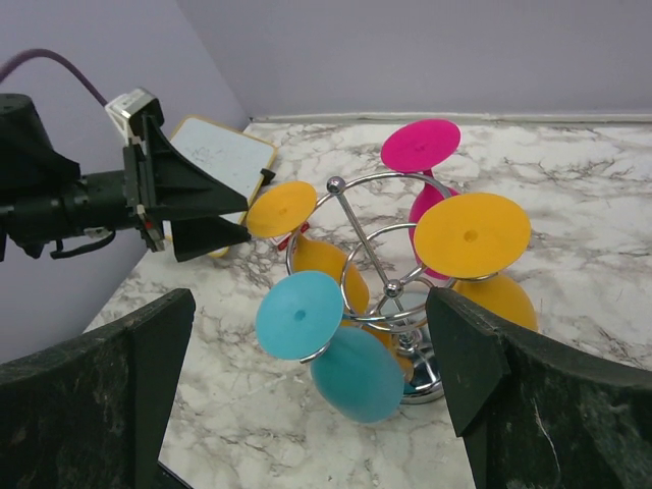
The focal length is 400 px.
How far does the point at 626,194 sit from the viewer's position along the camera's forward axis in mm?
529

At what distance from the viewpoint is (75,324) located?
2.624 ft

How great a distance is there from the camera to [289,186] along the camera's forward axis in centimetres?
41.1

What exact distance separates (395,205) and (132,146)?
42.4 cm

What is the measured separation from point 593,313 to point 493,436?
1.479ft

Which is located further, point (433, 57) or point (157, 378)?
point (433, 57)

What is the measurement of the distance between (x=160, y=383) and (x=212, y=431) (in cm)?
48.7

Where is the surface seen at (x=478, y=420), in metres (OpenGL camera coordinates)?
(0.039, -0.045, -0.102)

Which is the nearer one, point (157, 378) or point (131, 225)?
point (157, 378)

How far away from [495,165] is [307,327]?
486 millimetres

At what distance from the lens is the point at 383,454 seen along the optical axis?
448 mm

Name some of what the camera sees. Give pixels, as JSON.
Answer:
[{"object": "wine glass rack", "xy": [427, 380]}]

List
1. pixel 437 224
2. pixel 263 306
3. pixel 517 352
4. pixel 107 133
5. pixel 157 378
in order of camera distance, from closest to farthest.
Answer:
pixel 517 352 < pixel 157 378 < pixel 437 224 < pixel 263 306 < pixel 107 133

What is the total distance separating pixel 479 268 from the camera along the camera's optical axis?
0.822 ft

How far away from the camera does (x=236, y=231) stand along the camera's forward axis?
1.383 feet

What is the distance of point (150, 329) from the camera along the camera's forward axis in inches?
4.39

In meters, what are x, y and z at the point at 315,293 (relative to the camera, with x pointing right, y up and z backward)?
(-0.010, -0.037, -0.313)

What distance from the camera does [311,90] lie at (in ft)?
2.929
